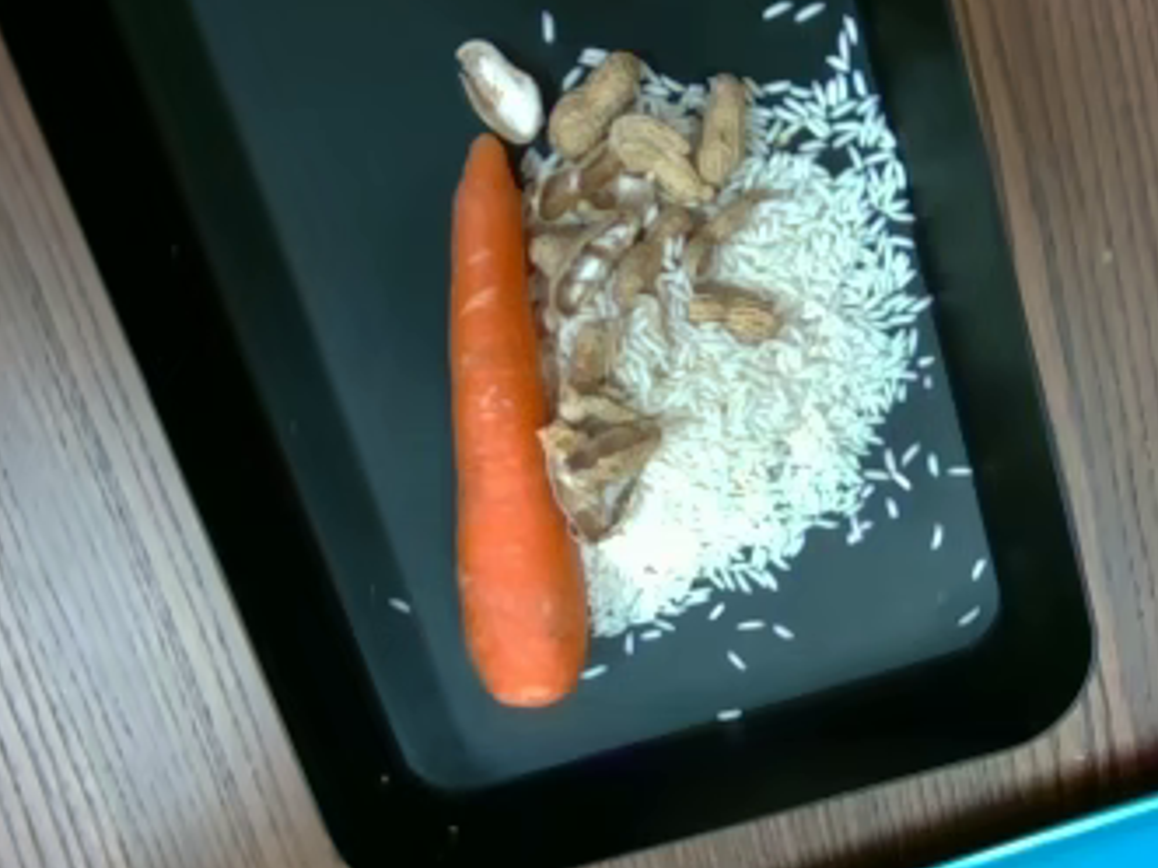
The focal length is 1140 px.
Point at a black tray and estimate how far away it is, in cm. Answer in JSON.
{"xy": [232, 36], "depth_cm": 26.7}
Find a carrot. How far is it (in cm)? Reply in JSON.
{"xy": [519, 575], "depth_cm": 26.8}
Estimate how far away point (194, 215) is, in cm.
27.6
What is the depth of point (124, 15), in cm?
26.6
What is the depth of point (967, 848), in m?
0.318
